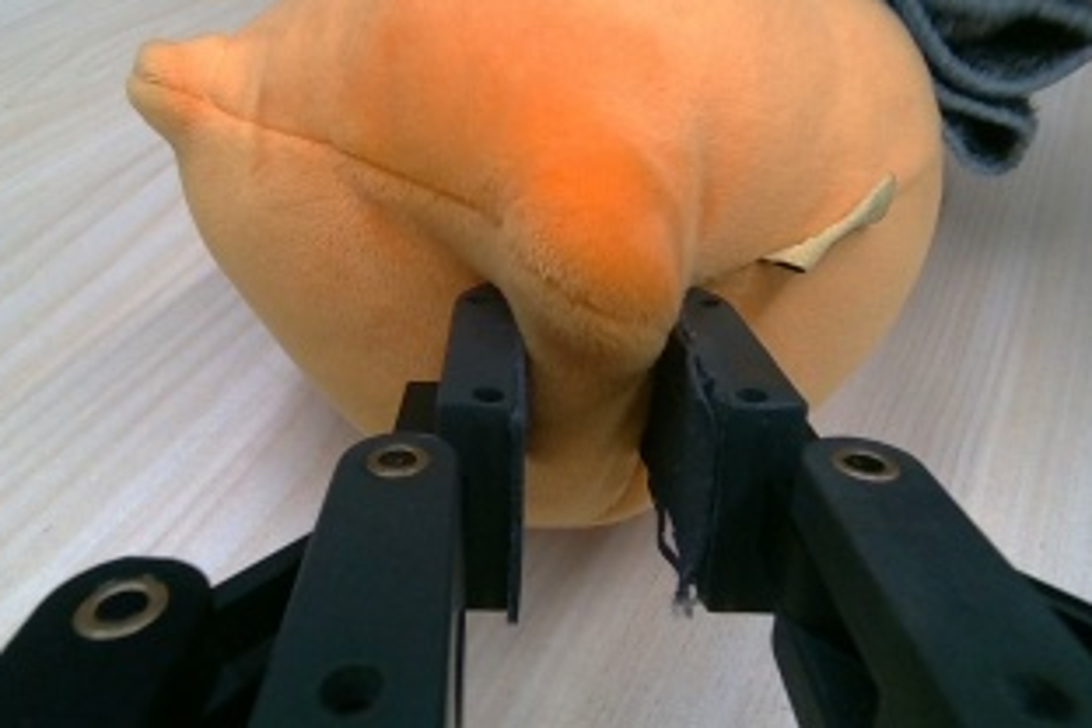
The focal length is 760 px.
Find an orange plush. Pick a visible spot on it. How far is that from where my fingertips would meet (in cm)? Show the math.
Where the fingertips would meet: pixel (586, 358), depth ≈ 11.4 cm
Orange plush: pixel (575, 103), depth ≈ 8.8 cm
Forward = object depth - fingertip depth = 8.8 - 11.4 = -2.6 cm
Right of the fingertips ≈ -0.3 cm
Down from the fingertips ≈ -3.1 cm
Total distance = sqrt(forward^2 + right^2 + down^2) = sqrt((-2.6)^2 + (-0.3)^2 + (-3.1)^2) = 4.1 cm
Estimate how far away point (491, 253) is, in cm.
9.3
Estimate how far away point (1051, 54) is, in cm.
16.6
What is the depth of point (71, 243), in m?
0.207
